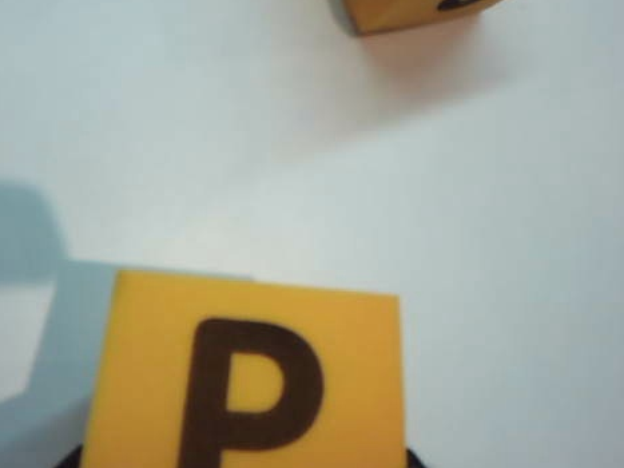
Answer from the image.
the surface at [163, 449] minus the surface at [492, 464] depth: -4 inches
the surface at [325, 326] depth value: 4 inches
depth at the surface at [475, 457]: 7 inches
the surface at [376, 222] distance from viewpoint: 7 inches
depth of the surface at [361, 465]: 4 inches
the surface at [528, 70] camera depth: 8 inches
